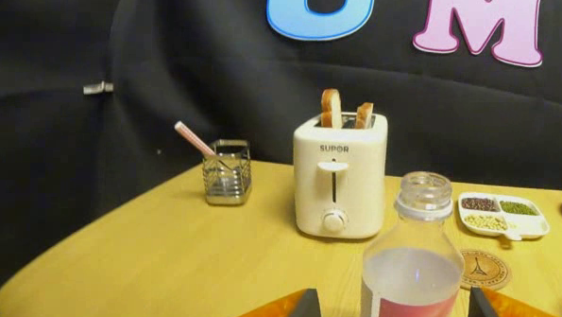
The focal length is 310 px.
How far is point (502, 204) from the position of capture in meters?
0.448

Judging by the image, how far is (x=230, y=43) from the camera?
76.3cm

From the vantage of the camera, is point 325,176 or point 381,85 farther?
point 381,85

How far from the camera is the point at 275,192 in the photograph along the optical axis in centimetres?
59.4

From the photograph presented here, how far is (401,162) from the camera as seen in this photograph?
0.726 meters

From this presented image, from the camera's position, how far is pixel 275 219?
0.481 meters

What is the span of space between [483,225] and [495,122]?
0.404m

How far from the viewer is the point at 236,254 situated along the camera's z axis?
0.382 meters

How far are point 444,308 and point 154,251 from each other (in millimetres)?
372

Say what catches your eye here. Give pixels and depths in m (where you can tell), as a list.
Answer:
- clear plastic bottle [409,288]
- round brown coaster [486,270]: 0.287 m
- small metal holder [228,172]: 0.522 m
- divided white tray [503,216]: 0.401 m
- cream toaster [340,184]: 0.375 m
- wooden table [165,270]: 0.345 m

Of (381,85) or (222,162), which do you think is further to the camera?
(381,85)

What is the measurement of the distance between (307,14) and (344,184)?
0.550 meters

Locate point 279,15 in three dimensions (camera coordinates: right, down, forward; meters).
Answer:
(-0.036, -0.408, 0.717)

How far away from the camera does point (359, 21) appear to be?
66.9 centimetres

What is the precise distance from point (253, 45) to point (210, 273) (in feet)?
2.049

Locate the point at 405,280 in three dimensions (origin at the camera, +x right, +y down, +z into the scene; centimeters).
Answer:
(5.7, 7.0, 13.2)

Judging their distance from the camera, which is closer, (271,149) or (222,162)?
(222,162)

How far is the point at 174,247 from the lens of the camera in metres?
0.398
